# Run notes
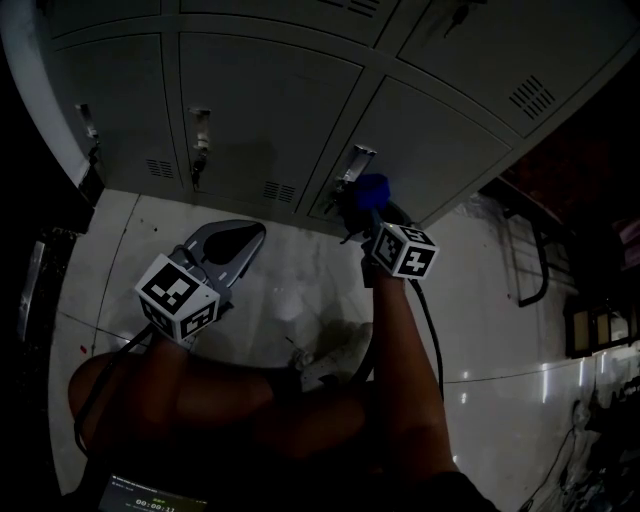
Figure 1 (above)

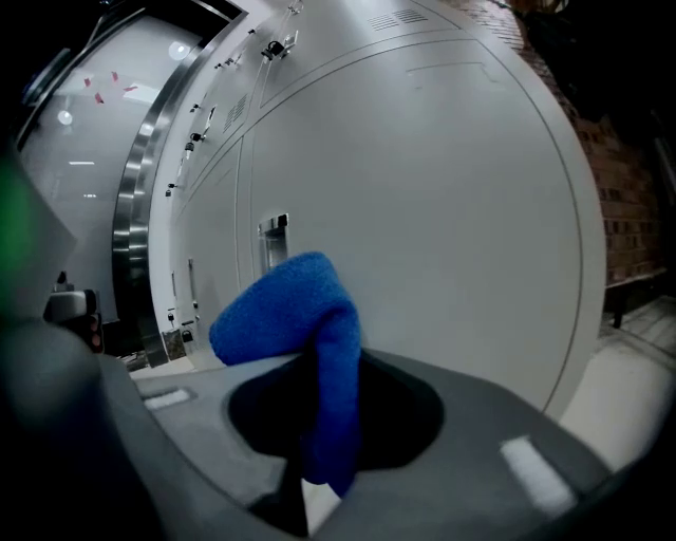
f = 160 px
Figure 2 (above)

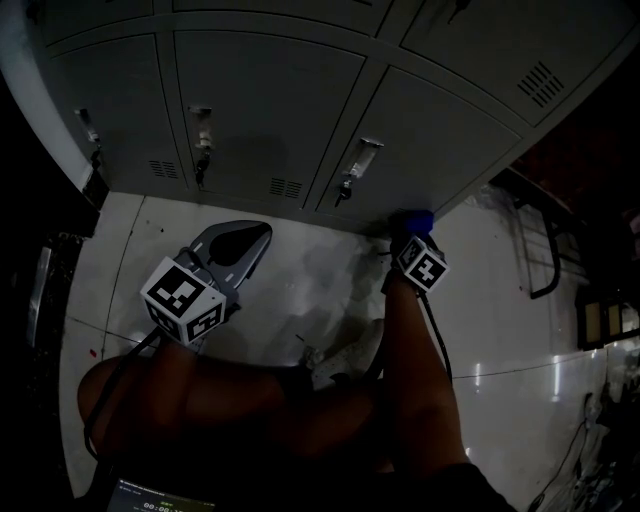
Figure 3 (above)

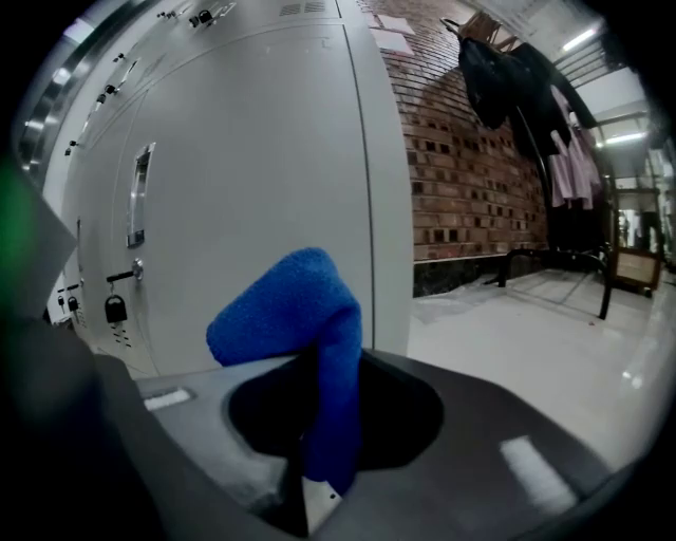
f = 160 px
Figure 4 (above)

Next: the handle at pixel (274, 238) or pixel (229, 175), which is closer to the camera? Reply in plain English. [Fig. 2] Of the handle at pixel (274, 238) and pixel (229, 175), nearest the camera position is the handle at pixel (274, 238).
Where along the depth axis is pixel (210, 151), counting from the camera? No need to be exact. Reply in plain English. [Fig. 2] Judging by eye, pixel (210, 151) is 23 centimetres from the camera.
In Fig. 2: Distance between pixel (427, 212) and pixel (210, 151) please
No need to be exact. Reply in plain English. The distance from pixel (427, 212) to pixel (210, 151) is 40 centimetres.
